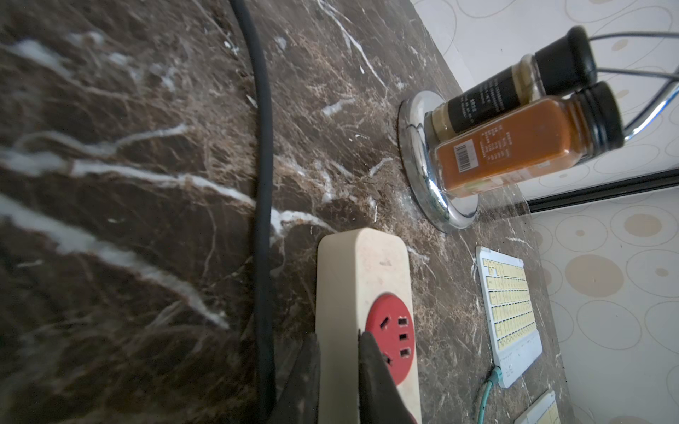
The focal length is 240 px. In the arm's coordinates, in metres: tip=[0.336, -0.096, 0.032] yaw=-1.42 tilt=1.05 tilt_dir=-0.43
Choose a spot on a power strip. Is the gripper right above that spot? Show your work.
Power strip: at (361, 265)
Spot straight below the gripper: (301, 339)
Gap right in the image: about 0.010 m
Gap up in the image: about 0.031 m
Image right, in the arm's axes = (cos(yaw), sin(yaw)) = (cos(-1.42), sin(-1.42)) = (0.150, -0.989)
Image up, in the arm's axes = (-sin(yaw), cos(yaw)) = (0.989, 0.150)
Move = gap right * image right + gap up * image up = 0.010 * (0.150, -0.989) + 0.031 * (0.989, 0.150) = (0.032, -0.005) m
Goal = tip + move = (0.336, -0.096) + (0.032, -0.005) = (0.368, -0.101) m
Distance to move = sqrt(0.032^2 + (-0.005)^2) = 0.032 m
Lined up (within 0.02 m)? 0.032 >= 0.02, so no
